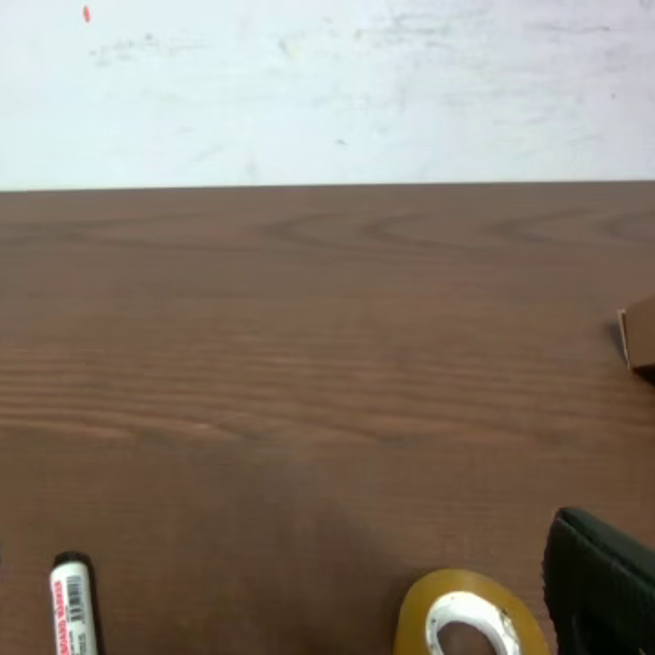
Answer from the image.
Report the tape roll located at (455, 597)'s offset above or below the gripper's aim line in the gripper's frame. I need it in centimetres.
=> down by 12.5
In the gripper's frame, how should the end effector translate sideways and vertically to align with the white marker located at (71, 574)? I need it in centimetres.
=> left by 8.3 and down by 13.5
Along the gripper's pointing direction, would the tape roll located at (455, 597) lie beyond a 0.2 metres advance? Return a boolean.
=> false
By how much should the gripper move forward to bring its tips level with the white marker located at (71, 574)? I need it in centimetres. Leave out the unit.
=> 11.1
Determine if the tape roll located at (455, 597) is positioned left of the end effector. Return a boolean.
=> false
